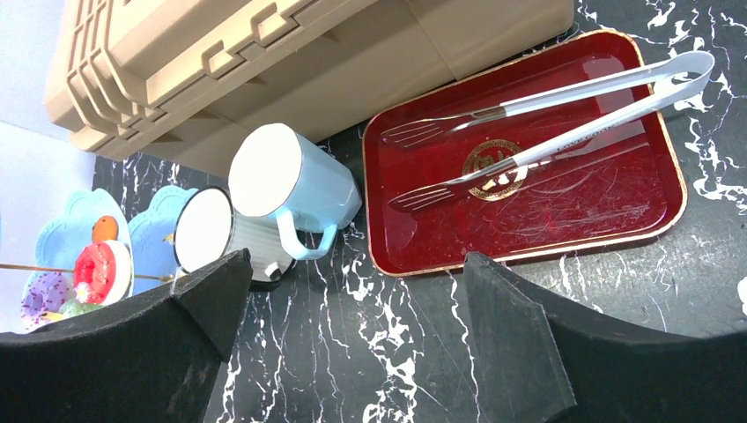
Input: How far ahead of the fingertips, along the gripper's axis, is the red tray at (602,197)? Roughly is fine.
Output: 11 centimetres forward.
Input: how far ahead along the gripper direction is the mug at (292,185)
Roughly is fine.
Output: 13 centimetres from the fingertips.
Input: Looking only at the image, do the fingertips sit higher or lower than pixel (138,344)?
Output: In the image, the fingertips appear higher than pixel (138,344).
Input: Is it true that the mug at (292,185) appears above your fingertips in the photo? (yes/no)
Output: Yes.
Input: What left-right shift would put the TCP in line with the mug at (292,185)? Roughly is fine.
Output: 5 centimetres left.
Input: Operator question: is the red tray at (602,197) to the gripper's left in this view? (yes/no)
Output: no
